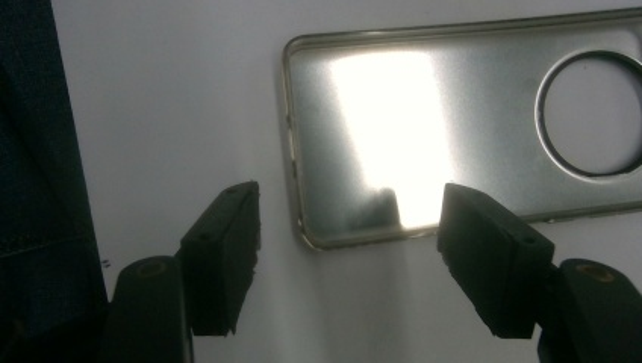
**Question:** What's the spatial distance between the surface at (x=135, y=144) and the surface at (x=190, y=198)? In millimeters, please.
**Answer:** Roughly 29 mm.

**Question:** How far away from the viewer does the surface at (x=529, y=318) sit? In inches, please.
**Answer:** Roughly 2.7 in.

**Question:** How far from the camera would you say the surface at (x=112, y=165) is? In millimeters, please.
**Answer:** Roughly 122 mm.

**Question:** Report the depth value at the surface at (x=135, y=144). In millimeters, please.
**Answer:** Roughly 123 mm.

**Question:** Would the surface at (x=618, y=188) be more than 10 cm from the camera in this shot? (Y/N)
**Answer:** Y.

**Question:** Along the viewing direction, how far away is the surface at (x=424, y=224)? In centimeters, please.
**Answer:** Roughly 13.2 cm.

